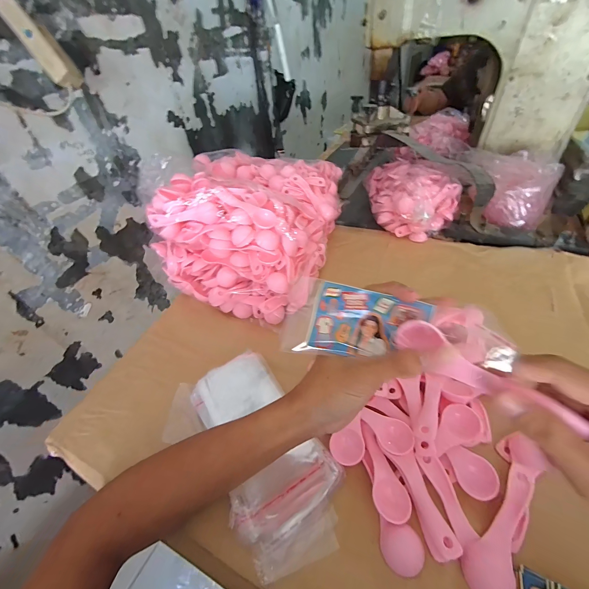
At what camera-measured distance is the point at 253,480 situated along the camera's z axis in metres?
0.28

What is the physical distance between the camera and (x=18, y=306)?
2.347 feet

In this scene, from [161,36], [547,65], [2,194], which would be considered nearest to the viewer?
[547,65]

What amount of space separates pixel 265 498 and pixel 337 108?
8.291 feet

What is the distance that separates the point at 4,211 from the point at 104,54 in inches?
19.85

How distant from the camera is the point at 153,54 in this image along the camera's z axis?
2.889ft

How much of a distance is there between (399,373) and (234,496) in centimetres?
21.2

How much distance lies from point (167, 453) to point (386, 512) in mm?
211

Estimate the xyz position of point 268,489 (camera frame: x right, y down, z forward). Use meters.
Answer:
(-0.026, 0.192, 0.275)

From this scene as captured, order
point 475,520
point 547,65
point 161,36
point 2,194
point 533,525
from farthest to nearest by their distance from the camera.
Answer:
point 161,36
point 2,194
point 547,65
point 533,525
point 475,520

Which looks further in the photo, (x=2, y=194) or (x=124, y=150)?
(x=124, y=150)

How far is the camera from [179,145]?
101.4cm

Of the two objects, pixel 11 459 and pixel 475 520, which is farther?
pixel 11 459

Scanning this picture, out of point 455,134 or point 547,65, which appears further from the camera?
point 455,134

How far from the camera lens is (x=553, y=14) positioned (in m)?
0.53

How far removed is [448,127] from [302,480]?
41.23 inches

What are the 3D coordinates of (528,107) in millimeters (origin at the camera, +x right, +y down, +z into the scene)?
(518, -415, 621)

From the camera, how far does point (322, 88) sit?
1.88 metres

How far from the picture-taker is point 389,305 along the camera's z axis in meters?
0.22

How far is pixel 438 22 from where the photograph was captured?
60.2 cm

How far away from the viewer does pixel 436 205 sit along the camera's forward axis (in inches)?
22.75

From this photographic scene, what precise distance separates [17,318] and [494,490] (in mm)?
1016

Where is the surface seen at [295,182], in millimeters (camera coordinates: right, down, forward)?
(2, -217, 545)
